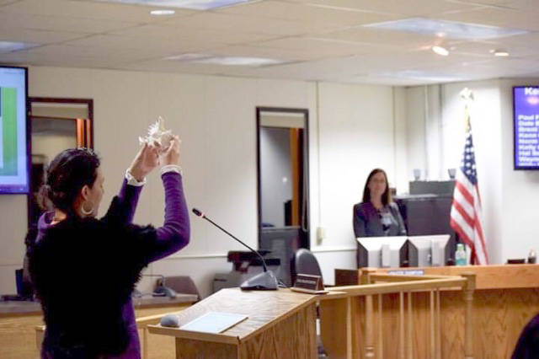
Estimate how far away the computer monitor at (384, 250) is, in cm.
1028.4
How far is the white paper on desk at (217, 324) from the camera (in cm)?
547.6
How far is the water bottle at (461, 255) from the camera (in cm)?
1245.3
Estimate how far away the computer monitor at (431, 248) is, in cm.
1054.7
